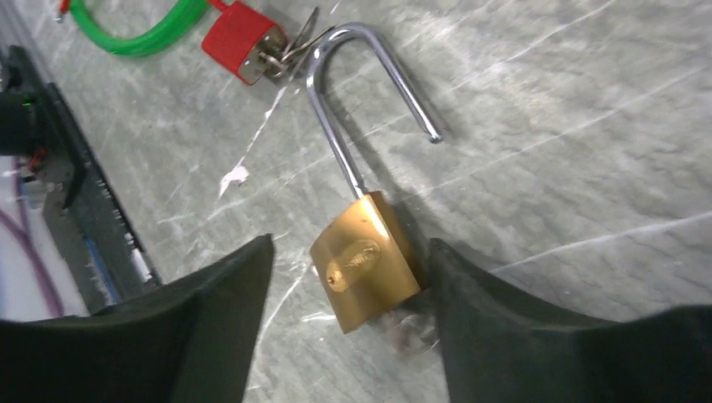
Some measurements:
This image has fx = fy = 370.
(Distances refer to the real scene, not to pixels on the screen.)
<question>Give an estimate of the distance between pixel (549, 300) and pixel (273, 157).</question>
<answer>15.4 cm</answer>
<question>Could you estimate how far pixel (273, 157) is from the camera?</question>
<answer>20.8 cm</answer>
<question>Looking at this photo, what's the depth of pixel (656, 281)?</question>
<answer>11.9 cm</answer>
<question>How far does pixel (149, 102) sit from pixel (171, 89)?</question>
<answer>3.1 cm</answer>
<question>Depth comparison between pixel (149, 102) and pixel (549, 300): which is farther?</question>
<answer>pixel (149, 102)</answer>
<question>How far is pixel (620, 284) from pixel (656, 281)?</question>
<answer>1.0 cm</answer>
